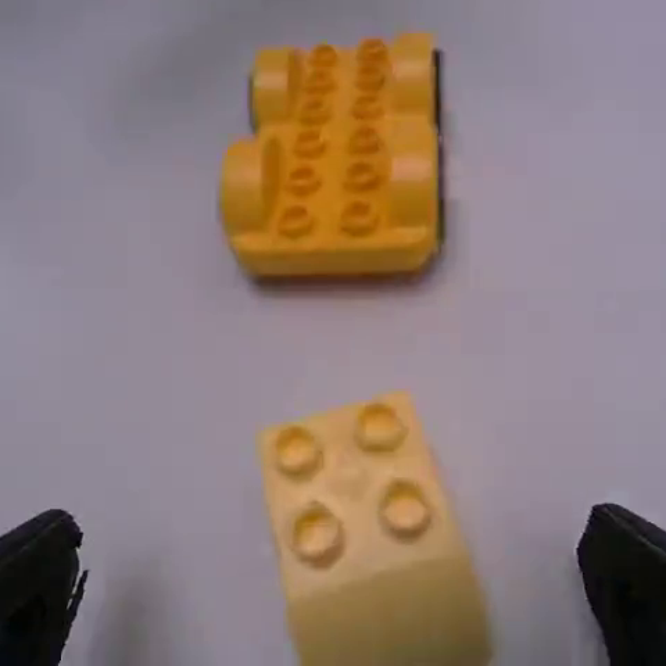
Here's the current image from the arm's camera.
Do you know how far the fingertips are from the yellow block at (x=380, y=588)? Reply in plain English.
From the fingertips, the distance to the yellow block at (x=380, y=588) comes to 1.1 cm.

